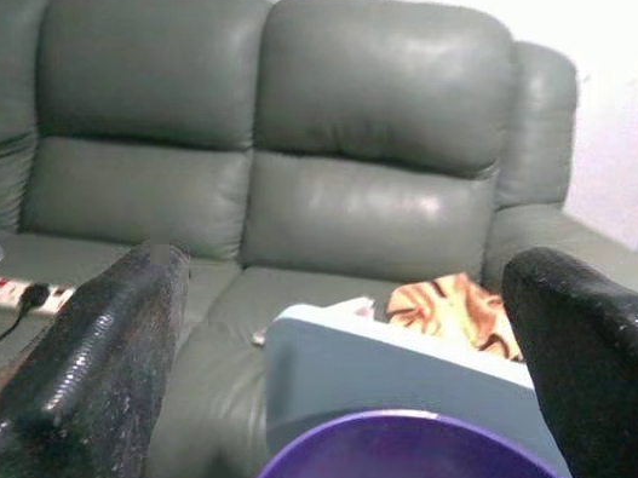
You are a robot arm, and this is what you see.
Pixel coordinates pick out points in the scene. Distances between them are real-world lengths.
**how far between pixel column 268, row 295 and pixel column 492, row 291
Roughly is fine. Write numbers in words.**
forty-four centimetres

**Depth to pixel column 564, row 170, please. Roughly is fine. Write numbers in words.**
one hundred seven centimetres

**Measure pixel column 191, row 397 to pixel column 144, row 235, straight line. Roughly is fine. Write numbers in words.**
forty-eight centimetres

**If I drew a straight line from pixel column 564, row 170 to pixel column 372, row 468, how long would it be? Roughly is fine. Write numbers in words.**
eighty-six centimetres

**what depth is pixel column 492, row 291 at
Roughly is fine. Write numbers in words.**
ninety-seven centimetres

